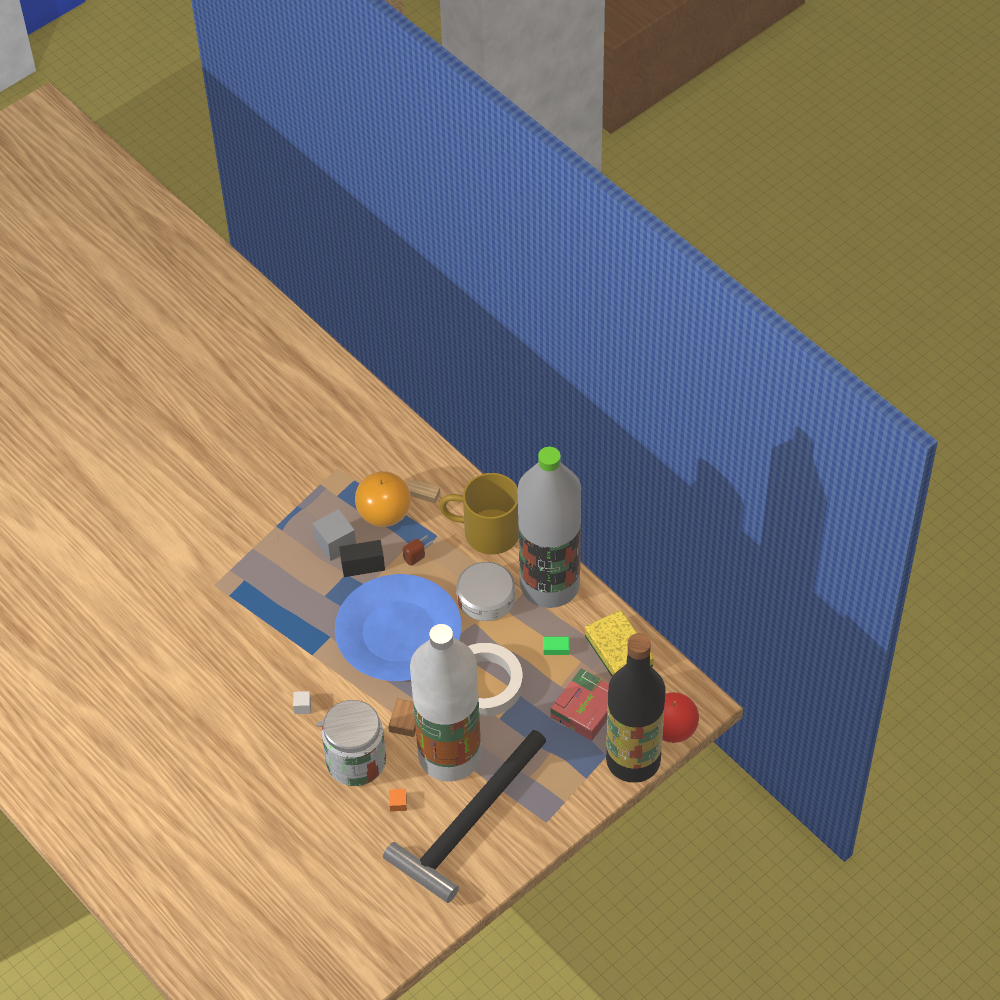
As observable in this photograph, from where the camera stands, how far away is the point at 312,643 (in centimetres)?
357.9

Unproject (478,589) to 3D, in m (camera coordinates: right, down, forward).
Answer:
(-0.031, 0.129, 3.586)

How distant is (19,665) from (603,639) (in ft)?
2.745

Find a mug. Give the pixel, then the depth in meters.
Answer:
[487,513], 3.701 meters

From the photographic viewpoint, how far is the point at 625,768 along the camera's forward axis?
3.409 metres

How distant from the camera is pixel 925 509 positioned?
4741 mm

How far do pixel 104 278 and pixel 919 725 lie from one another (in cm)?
165.0

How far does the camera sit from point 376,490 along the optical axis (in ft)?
11.950

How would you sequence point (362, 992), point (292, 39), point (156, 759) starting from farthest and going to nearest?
point (292, 39) → point (156, 759) → point (362, 992)

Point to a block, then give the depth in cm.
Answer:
(302,702), 349.6 cm

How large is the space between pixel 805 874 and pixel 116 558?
54.27 inches

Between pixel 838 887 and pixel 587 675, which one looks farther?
pixel 838 887

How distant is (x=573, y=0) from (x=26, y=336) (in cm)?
142.8

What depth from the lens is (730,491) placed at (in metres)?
3.852

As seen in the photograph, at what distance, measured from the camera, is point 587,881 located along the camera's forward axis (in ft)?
14.103

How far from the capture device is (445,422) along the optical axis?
457.7 centimetres

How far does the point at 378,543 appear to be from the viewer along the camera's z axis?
11.907 ft

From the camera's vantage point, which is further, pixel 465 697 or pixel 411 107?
pixel 411 107

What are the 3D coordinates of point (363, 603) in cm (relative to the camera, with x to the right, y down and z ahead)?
(-19.8, 15.0, 360.5)
